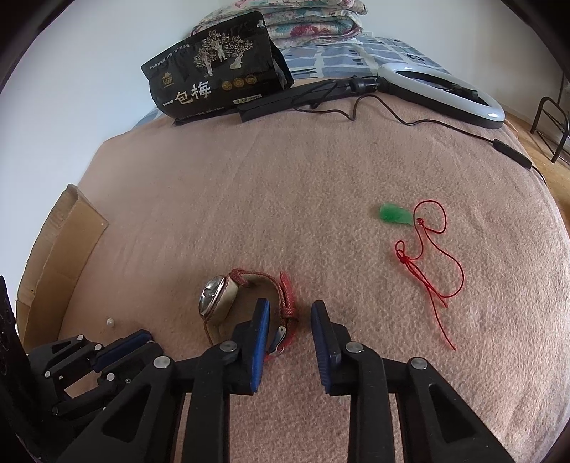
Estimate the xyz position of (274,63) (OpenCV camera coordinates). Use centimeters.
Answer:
(-1.7, -24.3, 21.5)

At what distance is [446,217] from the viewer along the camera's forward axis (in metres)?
0.138

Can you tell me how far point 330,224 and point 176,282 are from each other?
12.9cm

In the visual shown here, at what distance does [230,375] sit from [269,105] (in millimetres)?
300

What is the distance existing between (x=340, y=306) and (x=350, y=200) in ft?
0.272

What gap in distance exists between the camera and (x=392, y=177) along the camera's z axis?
6.58 inches

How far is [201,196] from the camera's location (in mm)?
203

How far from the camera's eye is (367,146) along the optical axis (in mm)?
193

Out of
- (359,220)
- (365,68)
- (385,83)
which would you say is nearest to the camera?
(359,220)

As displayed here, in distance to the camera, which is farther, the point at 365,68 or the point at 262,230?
the point at 365,68

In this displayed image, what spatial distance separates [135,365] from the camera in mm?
111

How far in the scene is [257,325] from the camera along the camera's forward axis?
92 mm

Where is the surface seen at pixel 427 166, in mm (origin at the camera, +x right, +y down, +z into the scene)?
(134, -77, 167)

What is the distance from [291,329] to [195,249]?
0.339 feet

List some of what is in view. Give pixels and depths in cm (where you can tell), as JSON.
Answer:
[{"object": "green pendant", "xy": [394, 214], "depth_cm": 14.8}, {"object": "ring light", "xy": [442, 93]}, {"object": "watch strap", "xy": [288, 303], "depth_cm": 11.8}, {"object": "red cord", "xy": [431, 271]}]

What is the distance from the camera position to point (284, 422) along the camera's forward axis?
9.7 cm

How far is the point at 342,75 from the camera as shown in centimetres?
34.1

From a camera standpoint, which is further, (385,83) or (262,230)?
(385,83)
